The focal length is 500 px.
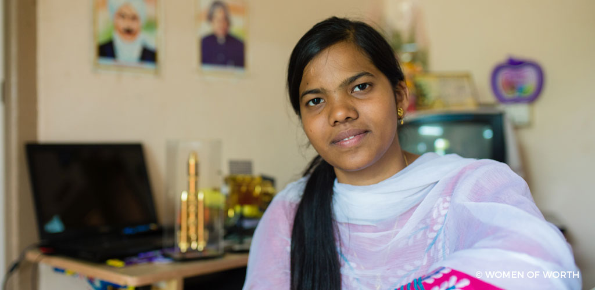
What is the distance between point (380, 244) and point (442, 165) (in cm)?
24

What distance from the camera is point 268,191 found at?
7.32 ft

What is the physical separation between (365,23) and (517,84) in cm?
187

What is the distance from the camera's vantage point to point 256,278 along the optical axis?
128 cm

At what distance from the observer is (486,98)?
2.94 metres

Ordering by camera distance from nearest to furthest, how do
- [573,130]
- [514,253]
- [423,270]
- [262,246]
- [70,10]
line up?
[514,253], [423,270], [262,246], [70,10], [573,130]

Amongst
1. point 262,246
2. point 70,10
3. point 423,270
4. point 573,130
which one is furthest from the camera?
point 573,130

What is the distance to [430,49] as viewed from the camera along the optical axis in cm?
325

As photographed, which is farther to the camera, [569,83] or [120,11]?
[569,83]

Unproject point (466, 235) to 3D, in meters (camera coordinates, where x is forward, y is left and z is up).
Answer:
(0.98, -0.33, -0.18)

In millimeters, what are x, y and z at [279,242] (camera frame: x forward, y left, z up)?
(1300, 46, -254)

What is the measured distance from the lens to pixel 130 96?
2191 millimetres

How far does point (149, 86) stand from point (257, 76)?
644mm

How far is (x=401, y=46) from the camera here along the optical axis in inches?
128

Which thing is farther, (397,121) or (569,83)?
(569,83)

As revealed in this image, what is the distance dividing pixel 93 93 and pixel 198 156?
0.55m

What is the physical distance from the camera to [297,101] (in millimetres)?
1295

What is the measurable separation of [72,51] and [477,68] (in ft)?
7.27

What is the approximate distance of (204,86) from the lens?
8.09ft

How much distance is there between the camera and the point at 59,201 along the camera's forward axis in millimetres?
1850

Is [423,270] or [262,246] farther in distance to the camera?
[262,246]

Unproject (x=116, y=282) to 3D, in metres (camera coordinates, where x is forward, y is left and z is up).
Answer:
(1.51, 0.55, -0.42)

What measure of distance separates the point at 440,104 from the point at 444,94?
59 mm
